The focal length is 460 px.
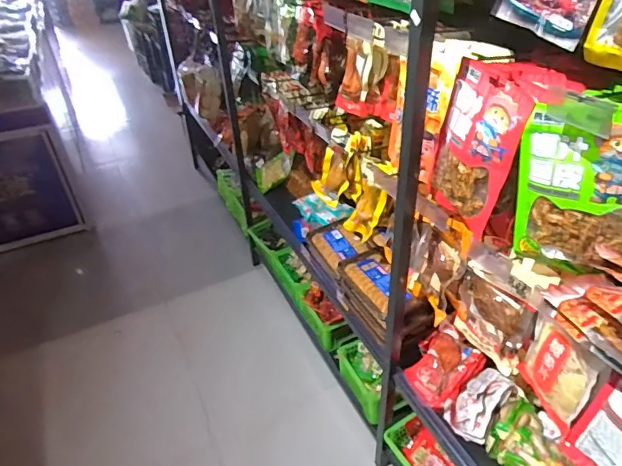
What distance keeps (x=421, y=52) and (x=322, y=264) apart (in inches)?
36.28

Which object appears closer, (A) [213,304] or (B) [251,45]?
(B) [251,45]

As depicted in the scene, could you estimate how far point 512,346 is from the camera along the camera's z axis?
0.91m

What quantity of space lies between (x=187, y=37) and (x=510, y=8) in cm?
199.2

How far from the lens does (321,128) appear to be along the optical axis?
4.245 ft

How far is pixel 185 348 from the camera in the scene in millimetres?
2216

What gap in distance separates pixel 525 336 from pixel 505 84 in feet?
1.60

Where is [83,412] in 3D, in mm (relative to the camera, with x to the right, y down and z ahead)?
(-1016, 805, 2138)

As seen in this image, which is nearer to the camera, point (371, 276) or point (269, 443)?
point (371, 276)

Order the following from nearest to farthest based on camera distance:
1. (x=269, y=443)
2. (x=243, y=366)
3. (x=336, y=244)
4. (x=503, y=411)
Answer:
(x=503, y=411)
(x=336, y=244)
(x=269, y=443)
(x=243, y=366)

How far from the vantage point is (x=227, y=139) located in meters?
2.31

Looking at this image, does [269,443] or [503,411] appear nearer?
[503,411]

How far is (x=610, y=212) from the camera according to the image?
627mm

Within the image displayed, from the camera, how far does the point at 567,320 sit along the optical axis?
1.978ft

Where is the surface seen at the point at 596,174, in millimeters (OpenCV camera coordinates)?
(402, -82, 619)

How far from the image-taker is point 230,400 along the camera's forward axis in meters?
1.98

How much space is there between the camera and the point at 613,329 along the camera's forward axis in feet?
1.85

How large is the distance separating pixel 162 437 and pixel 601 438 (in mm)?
1682

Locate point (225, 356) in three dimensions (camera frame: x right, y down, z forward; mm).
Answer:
(-392, 575, 2168)

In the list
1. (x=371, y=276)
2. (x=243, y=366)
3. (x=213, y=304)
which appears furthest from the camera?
(x=213, y=304)

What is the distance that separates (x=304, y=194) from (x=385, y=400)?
0.85m

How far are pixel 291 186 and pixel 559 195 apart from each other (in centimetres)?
131.3

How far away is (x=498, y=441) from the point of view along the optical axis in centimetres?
100.0
